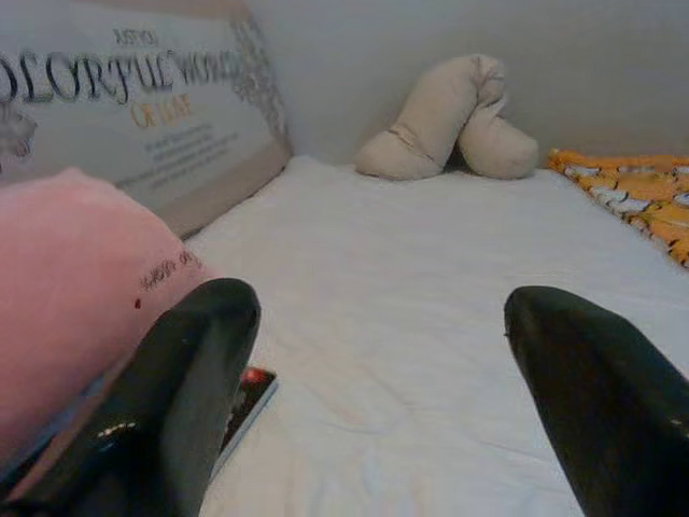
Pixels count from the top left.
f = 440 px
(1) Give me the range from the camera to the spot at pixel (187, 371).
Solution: 0.066 m.
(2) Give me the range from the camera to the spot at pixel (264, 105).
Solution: 1.169 m.
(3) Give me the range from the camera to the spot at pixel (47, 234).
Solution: 0.405 m.
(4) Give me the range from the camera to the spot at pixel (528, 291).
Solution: 0.097 m.
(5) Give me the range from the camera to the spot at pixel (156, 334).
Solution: 0.072 m.
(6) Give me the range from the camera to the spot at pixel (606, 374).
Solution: 0.068 m.
